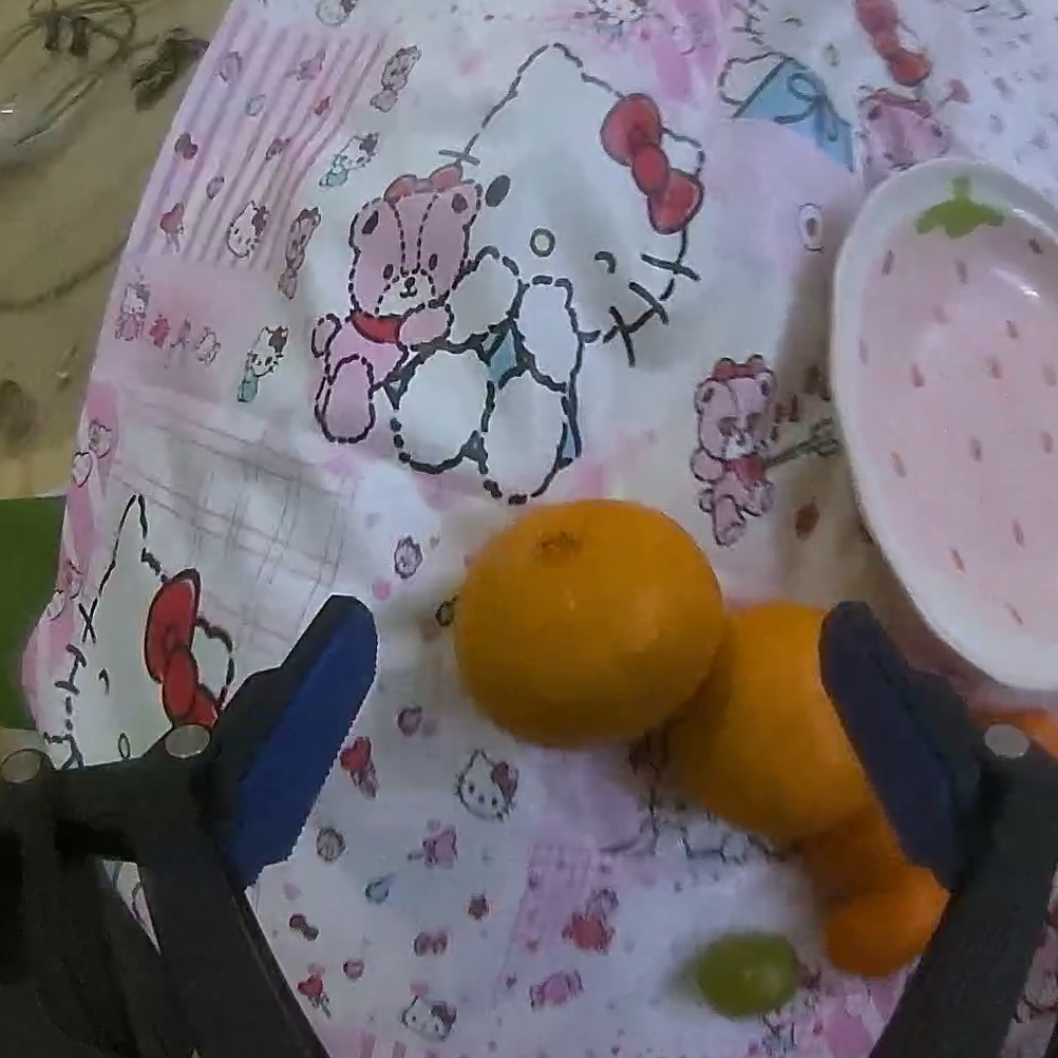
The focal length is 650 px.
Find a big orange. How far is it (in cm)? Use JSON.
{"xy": [589, 618], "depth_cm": 12.7}
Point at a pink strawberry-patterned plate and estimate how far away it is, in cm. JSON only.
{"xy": [1006, 422], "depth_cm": 21.5}
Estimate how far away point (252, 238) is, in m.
0.192
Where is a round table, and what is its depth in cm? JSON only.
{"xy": [489, 180], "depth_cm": 17.2}
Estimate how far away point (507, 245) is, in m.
0.171
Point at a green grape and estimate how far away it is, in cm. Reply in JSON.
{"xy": [748, 974], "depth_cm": 13.5}
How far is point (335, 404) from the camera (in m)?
0.159
